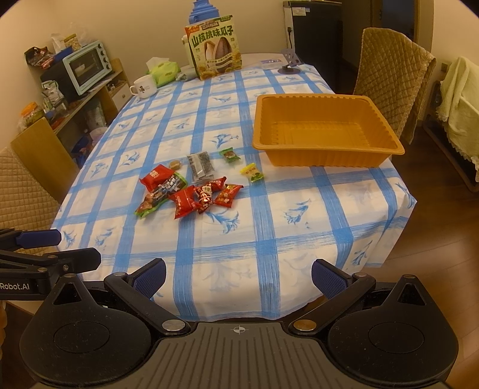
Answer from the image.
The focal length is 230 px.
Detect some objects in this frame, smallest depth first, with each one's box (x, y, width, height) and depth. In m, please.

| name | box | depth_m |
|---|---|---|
| red snack packet | [169, 186, 30, 33] | 0.362 |
| red snack packet | [214, 184, 30, 24] | 0.372 |
| red snack packet | [195, 183, 18, 31] | 0.375 |
| green candy packet | [134, 173, 53, 45] | 0.386 |
| red snack packet | [140, 164, 35, 28] | 0.419 |
| clear plastic snack packet | [187, 151, 27, 34] | 0.420 |
| green candy packet | [219, 148, 22, 15] | 0.433 |
| orange plastic bin | [252, 94, 152, 73] | 0.478 |
| beige quilted chair | [354, 28, 82, 115] | 0.638 |
| white mug | [130, 75, 27, 24] | 0.758 |
| green tissue pack | [149, 61, 31, 26] | 0.831 |
| black refrigerator | [283, 1, 60, 90] | 0.893 |

